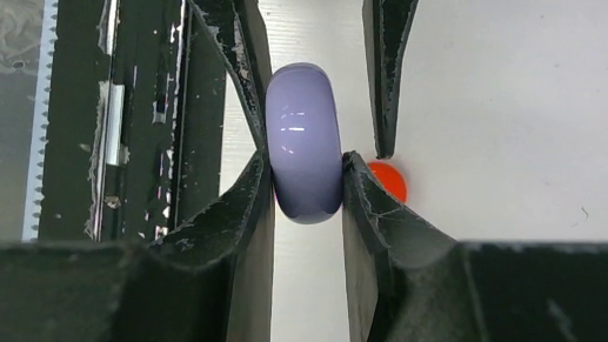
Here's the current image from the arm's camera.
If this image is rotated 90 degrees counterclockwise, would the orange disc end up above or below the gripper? above
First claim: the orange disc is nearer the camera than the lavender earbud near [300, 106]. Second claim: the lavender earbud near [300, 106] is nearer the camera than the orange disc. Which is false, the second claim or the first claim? the first claim
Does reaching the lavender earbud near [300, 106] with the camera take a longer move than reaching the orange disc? no
